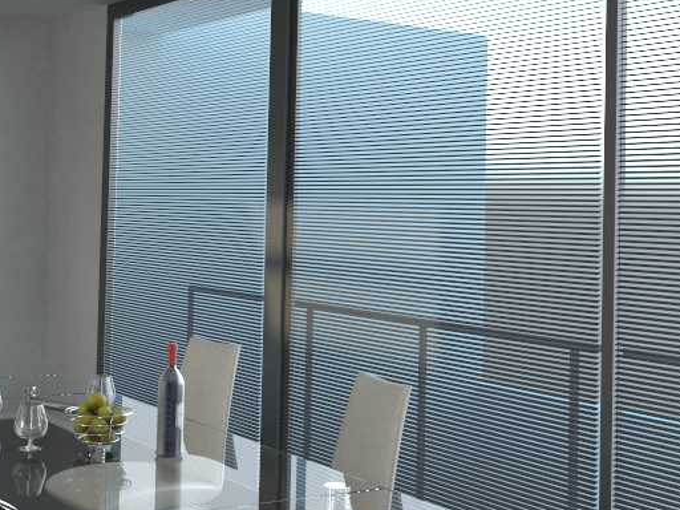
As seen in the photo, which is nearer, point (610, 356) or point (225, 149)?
point (610, 356)

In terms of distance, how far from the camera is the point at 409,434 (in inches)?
188

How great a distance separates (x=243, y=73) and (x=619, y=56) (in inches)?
94.5

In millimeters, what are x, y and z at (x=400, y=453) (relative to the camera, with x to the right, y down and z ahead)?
(236, 788, 4813)

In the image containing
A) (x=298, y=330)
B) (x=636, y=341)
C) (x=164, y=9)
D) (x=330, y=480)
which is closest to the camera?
(x=330, y=480)

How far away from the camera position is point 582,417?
4.04 meters

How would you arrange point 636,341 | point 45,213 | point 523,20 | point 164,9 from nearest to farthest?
point 636,341, point 523,20, point 164,9, point 45,213

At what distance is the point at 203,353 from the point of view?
4439 mm

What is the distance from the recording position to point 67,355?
759 centimetres

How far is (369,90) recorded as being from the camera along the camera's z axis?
5.01m

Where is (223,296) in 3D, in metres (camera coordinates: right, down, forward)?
(-0.59, 0.21, 5.99)

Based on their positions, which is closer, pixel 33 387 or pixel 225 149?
pixel 33 387

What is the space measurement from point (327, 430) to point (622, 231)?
1.84m

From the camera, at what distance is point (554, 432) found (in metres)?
4.15

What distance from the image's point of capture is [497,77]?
14.4ft

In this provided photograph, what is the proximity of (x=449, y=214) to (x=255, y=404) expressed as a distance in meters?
1.67

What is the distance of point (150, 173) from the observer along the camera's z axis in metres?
6.62

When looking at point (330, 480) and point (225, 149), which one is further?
point (225, 149)

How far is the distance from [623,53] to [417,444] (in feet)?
5.74

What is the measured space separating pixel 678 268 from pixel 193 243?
123 inches

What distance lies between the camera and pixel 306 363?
541 centimetres

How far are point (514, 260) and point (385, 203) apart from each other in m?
0.76

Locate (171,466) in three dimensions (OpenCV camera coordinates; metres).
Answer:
(-0.47, 0.59, 3.31)
